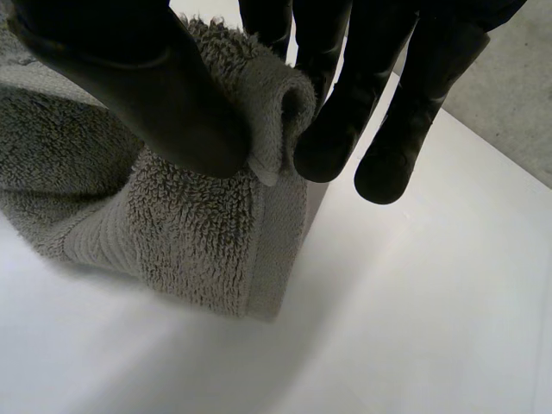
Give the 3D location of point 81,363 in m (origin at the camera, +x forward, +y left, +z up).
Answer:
(0.173, 0.098, -0.082)

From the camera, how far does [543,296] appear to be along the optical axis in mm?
328

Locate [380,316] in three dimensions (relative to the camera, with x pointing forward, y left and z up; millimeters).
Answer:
(249, -79, -83)

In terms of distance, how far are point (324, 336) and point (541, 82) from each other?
0.537 m

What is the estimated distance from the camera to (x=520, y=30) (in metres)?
0.499

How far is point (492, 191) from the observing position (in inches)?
17.69

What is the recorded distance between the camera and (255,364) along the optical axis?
0.200 meters

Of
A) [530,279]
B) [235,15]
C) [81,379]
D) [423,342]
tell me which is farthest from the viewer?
[235,15]

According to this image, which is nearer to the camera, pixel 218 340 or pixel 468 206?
pixel 218 340

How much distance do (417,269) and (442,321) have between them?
5.0 cm

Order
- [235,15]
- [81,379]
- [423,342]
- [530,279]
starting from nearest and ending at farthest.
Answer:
[81,379] → [423,342] → [530,279] → [235,15]

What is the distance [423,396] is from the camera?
212 mm

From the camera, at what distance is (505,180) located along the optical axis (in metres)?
0.488

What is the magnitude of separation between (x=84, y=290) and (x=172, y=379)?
7.3 cm

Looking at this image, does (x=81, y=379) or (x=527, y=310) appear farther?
(x=527, y=310)

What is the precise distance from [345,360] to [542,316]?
0.717 ft

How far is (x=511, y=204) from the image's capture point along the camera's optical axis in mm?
439

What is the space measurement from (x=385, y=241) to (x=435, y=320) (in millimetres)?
82

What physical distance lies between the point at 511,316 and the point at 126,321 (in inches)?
12.07

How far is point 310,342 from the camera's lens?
0.219 m

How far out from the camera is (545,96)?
509mm

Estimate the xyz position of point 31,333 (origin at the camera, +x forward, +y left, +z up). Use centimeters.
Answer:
(17.6, 12.6, -6.8)
